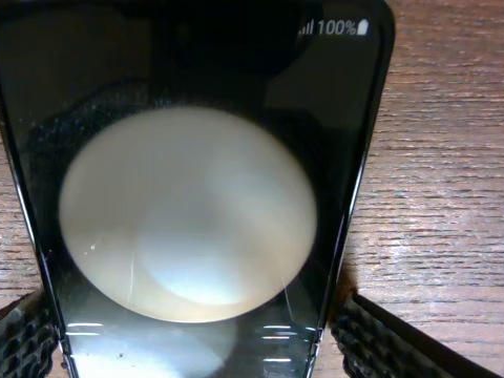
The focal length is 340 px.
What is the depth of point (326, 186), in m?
0.075
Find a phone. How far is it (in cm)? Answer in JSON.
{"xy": [278, 62], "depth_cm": 6.3}
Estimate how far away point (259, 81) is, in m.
0.065
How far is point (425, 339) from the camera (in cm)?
6.8
